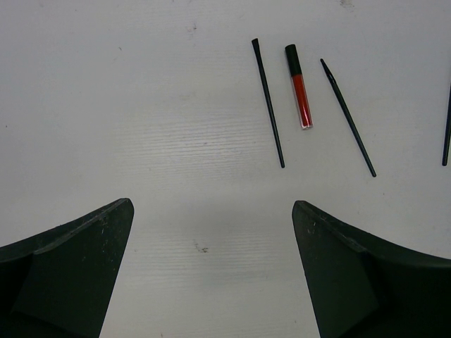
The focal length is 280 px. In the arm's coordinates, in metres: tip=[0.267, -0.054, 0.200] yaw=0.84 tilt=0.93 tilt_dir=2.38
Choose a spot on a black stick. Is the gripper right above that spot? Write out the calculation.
Black stick: pixel (268, 103)
Where the gripper would land: (212, 194)
Error right in the picture: about 0.067 m
Error up in the picture: about 0.112 m
Picture right, in the arm's axes = (cos(yaw), sin(yaw)) = (cos(0.84), sin(0.84)) = (0.667, 0.745)
Picture up, in the arm's axes = (-sin(yaw), cos(yaw)) = (-0.745, 0.667)
Move = error right * picture right + error up * picture up = 0.067 * (0.667, 0.745) + 0.112 * (-0.745, 0.667) = (-0.039, 0.125) m
New position = tip + move = (0.267, -0.054) + (-0.039, 0.125) = (0.228, 0.071) m
Distance to move = sqrt((-0.039)^2 + 0.125^2) = 0.131 m
Lined up (within 0.02 m)? 0.131 >= 0.02, so no
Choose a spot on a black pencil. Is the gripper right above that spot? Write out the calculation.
Black pencil: pixel (348, 117)
Where the gripper would land: (212, 194)
Error right in the picture: about 0.166 m
Error up in the picture: about 0.096 m
Picture right, in the arm's axes = (cos(yaw), sin(yaw)) = (cos(0.84), sin(0.84)) = (0.667, 0.745)
Picture up, in the arm's axes = (-sin(yaw), cos(yaw)) = (-0.745, 0.667)
Move = error right * picture right + error up * picture up = 0.166 * (0.667, 0.745) + 0.096 * (-0.745, 0.667) = (0.039, 0.188) m
New position = tip + move = (0.267, -0.054) + (0.039, 0.188) = (0.306, 0.134) m
Distance to move = sqrt(0.039^2 + 0.188^2) = 0.192 m
Lined up (within 0.02 m)? 0.192 >= 0.02, so no
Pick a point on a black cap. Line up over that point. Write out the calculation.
Black cap: pixel (293, 60)
Where the gripper would land: (212, 194)
Error right in the picture: about 0.095 m
Error up in the picture: about 0.162 m
Picture right, in the arm's axes = (cos(yaw), sin(yaw)) = (cos(0.84), sin(0.84)) = (0.667, 0.745)
Picture up, in the arm's axes = (-sin(yaw), cos(yaw)) = (-0.745, 0.667)
Move = error right * picture right + error up * picture up = 0.095 * (0.667, 0.745) + 0.162 * (-0.745, 0.667) = (-0.057, 0.179) m
New position = tip + move = (0.267, -0.054) + (-0.057, 0.179) = (0.210, 0.125) m
Distance to move = sqrt((-0.057)^2 + 0.179^2) = 0.188 m
Lined up before moving (within 0.02 m)? 0.188 >= 0.02, so no
